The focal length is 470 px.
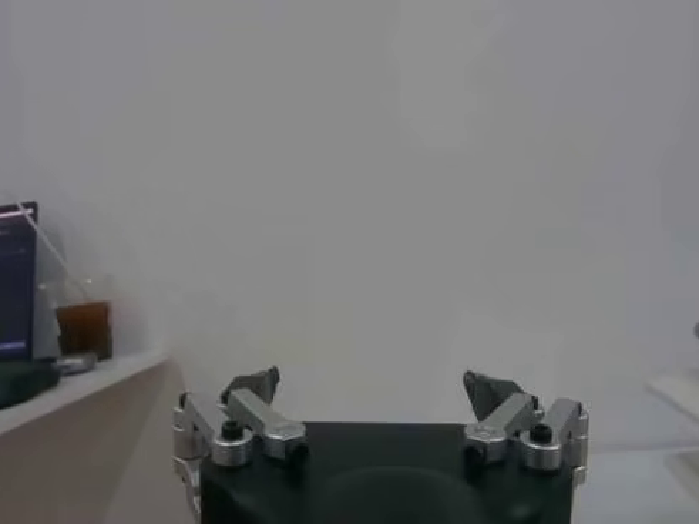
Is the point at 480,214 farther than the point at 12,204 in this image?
No

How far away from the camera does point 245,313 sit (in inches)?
28.17

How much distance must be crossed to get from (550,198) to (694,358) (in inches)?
11.48

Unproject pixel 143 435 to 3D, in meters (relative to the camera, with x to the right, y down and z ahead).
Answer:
(-0.330, 0.276, 0.745)

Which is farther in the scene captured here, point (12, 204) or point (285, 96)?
point (12, 204)

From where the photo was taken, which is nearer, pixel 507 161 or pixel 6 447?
pixel 507 161

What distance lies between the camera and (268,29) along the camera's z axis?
70.6cm

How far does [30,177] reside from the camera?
77.0 centimetres

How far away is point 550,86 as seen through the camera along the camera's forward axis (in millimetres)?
649

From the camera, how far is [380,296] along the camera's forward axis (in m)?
0.685

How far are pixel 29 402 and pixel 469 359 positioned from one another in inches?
21.13

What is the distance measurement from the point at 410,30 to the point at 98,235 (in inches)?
22.57

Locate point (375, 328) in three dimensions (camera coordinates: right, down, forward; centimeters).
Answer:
(3.8, 9.7, 68.7)

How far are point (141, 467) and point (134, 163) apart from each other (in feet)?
1.592

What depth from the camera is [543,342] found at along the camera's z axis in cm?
65.4

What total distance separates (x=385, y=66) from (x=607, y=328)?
484 mm

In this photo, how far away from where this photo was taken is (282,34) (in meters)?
0.702

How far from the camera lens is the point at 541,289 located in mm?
653

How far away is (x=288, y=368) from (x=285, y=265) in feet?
0.506

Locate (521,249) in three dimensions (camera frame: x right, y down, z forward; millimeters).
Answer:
(241, -17, 656)

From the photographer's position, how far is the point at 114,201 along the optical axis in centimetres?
74.7
